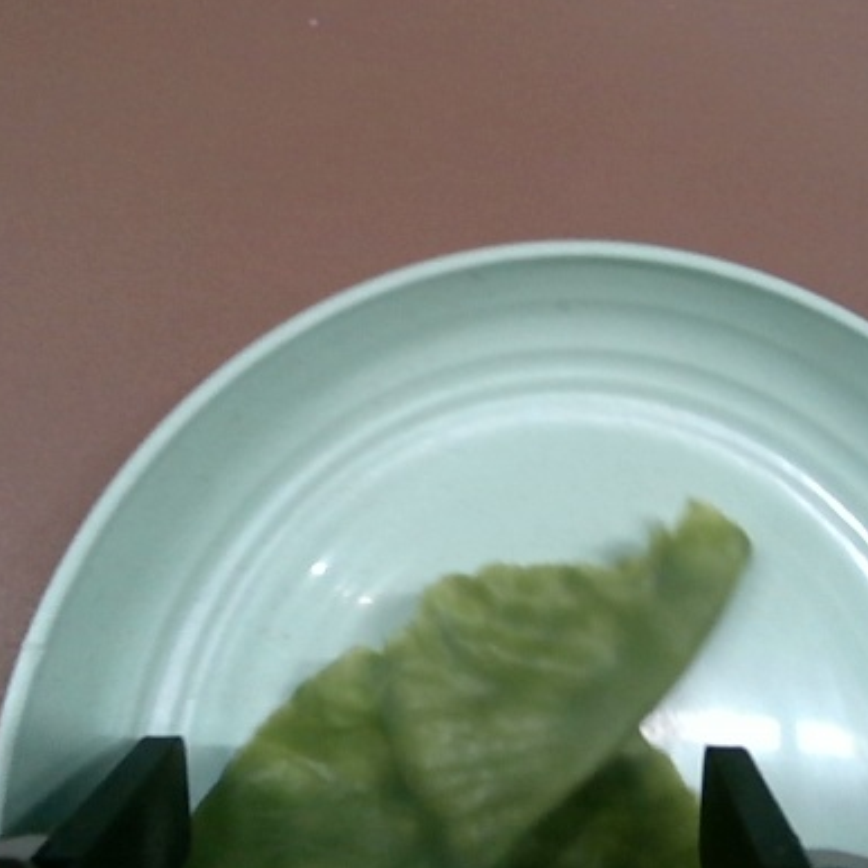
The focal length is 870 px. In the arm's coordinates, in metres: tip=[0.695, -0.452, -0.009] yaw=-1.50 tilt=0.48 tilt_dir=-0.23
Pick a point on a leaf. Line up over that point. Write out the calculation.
Leaf: pixel (496, 788)
Spot straight below the gripper: (448, 786)
Gap right in the picture: about 0.007 m
Gap up in the picture: about 0.000 m
Picture right, in the arm's axes = (cos(yaw), sin(yaw)) = (cos(-1.50), sin(-1.50)) = (0.071, -0.997)
Picture up, in the arm's axes = (-sin(yaw), cos(yaw)) = (0.997, 0.071)
Move = gap right * picture right + gap up * picture up = 0.007 * (0.071, -0.997) + 0.000 * (0.997, 0.071) = (0.000, -0.007) m
Goal = tip + move = (0.695, -0.452) + (0.000, -0.007) = (0.695, -0.459) m
Length of the move = sqrt(0.000^2 + (-0.007)^2) = 0.007 m
Lined up to begin with (within 0.02 m)? 0.007 < 0.02, so yes
